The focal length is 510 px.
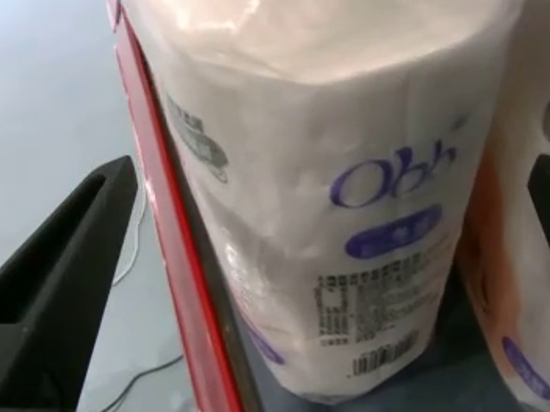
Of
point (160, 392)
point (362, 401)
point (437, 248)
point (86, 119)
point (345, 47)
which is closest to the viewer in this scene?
point (345, 47)

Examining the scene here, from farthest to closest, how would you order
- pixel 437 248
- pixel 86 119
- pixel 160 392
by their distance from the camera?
pixel 86 119 → pixel 160 392 → pixel 437 248

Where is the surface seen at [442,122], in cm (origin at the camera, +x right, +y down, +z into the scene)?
(2.8, -1.4, 8.2)

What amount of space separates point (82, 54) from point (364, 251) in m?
1.897

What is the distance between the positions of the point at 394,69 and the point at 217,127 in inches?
1.20

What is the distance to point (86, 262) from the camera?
0.094 meters

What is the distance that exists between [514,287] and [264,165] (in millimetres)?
93

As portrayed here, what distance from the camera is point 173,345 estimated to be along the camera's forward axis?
121.0cm

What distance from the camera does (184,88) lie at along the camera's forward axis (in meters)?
0.084

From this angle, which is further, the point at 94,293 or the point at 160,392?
the point at 160,392

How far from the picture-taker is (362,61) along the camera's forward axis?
72mm

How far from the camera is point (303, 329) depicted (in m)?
0.133

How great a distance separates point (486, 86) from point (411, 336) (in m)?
0.089

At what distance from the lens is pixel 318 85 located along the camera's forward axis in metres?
0.072

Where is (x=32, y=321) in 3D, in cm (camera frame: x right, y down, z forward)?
(-3.6, 1.7, 7.7)

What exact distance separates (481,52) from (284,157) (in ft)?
0.113

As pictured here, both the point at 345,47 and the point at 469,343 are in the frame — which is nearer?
the point at 345,47

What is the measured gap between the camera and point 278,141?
0.266ft

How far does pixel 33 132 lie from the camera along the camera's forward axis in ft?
5.212

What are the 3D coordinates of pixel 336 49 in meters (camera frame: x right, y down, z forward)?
(0.009, -0.023, 0.074)

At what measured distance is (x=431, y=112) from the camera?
0.080 m

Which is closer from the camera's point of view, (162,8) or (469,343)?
(162,8)
